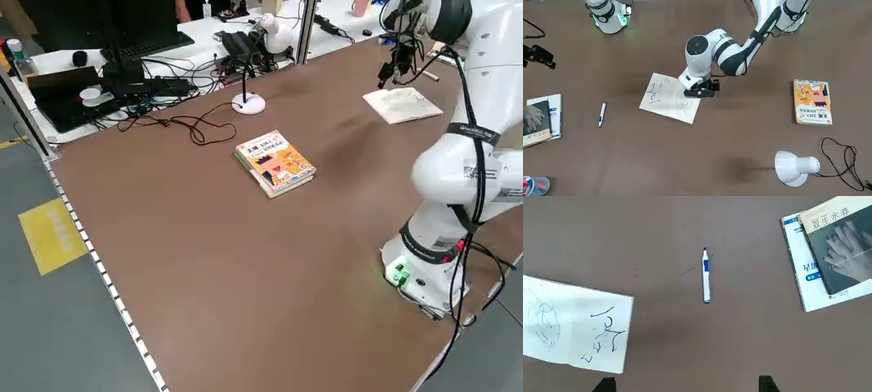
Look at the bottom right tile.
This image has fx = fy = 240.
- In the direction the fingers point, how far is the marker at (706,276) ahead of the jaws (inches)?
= 17.6
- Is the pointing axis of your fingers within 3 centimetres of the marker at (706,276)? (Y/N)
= N
